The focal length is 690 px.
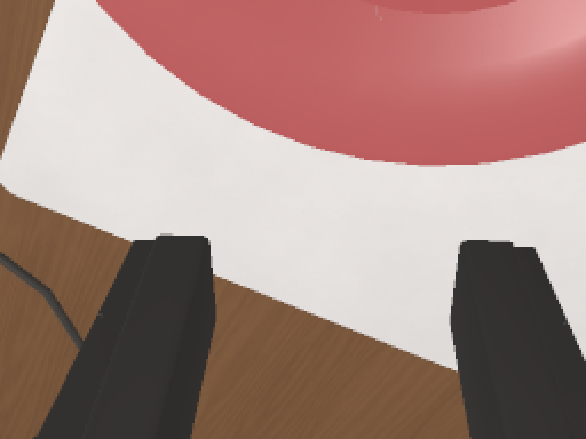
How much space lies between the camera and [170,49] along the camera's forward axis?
9.72 inches

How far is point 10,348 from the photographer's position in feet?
1.424

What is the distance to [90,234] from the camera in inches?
14.03

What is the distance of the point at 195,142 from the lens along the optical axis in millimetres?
306

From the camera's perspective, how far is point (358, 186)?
31.4 cm
